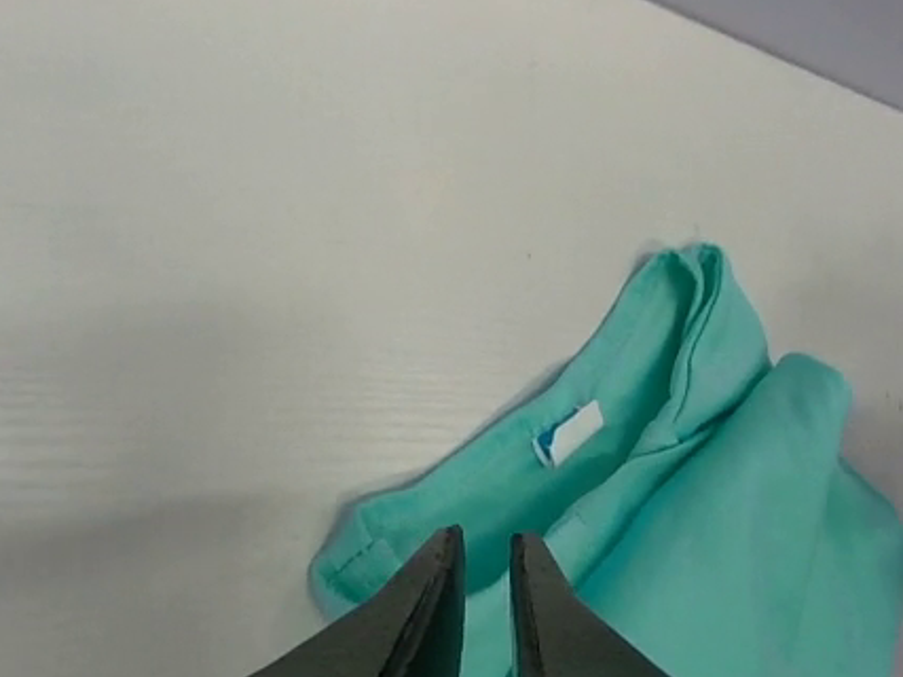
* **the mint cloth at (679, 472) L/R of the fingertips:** right
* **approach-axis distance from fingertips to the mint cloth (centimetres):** 11
